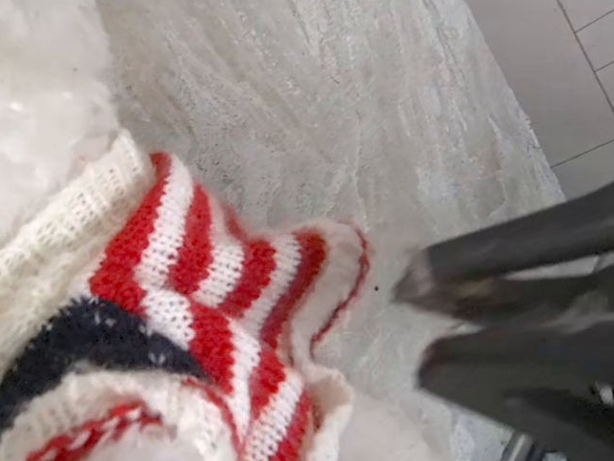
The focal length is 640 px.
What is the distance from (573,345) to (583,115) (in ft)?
1.938

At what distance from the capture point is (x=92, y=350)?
0.328 ft

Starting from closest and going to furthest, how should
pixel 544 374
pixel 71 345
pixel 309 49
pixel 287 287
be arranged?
1. pixel 71 345
2. pixel 544 374
3. pixel 287 287
4. pixel 309 49

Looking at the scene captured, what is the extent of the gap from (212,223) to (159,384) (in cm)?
5.4

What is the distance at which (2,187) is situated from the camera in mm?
112

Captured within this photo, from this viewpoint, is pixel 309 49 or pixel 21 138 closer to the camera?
pixel 21 138

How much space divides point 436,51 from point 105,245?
1.493 feet

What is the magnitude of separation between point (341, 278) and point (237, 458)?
2.26 inches

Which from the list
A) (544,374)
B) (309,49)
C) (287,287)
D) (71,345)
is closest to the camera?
(71,345)

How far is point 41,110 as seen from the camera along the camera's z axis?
0.385ft

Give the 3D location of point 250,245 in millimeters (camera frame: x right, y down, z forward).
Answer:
(-15, 4, 154)

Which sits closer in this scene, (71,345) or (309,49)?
(71,345)

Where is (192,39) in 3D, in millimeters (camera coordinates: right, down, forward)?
(-61, -90, 324)

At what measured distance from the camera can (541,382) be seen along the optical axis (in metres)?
0.133

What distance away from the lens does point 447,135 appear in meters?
0.502

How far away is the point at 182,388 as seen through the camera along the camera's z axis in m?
0.097

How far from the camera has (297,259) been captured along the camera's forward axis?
15.7 cm

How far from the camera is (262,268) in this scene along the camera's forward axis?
0.151m

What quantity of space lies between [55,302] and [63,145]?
3.1 centimetres

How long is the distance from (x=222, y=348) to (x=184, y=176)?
39 mm

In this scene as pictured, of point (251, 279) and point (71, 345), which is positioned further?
point (251, 279)

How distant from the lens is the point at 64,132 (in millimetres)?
121

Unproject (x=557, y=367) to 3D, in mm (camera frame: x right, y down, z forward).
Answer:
(44, 24, 128)
